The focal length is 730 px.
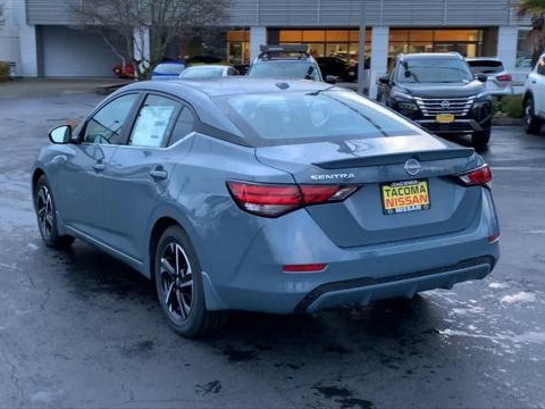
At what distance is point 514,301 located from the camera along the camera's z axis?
5.45 m

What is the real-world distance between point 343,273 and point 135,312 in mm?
1870

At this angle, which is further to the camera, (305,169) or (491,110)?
(491,110)

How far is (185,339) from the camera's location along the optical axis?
4691 mm

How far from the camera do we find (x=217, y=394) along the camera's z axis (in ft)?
12.9

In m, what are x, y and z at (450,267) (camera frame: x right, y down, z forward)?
(1.05, 0.37, 4.33)

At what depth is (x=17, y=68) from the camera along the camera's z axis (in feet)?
142

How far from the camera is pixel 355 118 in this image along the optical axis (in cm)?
497

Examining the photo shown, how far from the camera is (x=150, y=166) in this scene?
4.88 meters

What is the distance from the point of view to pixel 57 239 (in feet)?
21.8

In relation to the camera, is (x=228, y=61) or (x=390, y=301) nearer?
(x=390, y=301)

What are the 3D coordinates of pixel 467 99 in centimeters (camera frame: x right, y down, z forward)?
(357, -193, 1343)

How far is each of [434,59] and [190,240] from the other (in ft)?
38.3

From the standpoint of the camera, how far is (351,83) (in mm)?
38659

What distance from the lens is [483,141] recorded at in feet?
47.4

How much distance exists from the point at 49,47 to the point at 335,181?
43.6 meters

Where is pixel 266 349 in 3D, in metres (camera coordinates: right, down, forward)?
(-0.04, 0.91, 4.57)

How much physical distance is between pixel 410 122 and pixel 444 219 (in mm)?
1112

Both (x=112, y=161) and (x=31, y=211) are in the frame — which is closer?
(x=112, y=161)

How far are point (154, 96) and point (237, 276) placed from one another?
1.82 m

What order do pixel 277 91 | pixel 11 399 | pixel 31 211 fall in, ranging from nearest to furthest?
1. pixel 11 399
2. pixel 277 91
3. pixel 31 211

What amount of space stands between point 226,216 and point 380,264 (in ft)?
2.96

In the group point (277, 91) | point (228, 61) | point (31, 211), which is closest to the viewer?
point (277, 91)
